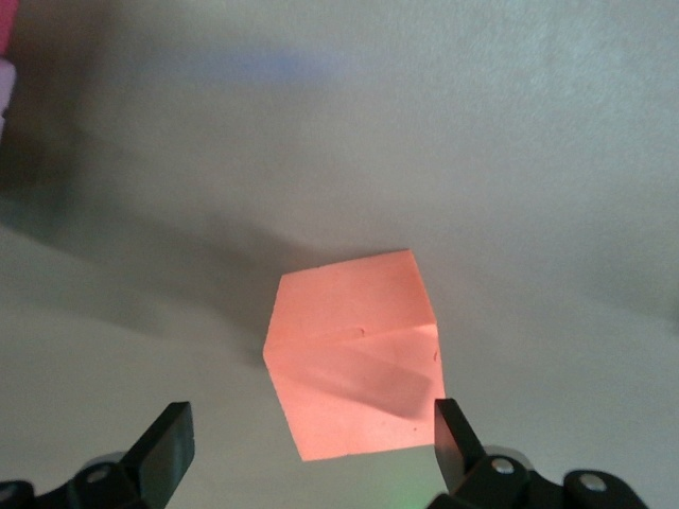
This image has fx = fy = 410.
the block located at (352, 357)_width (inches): 2.3
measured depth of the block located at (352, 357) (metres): 0.142
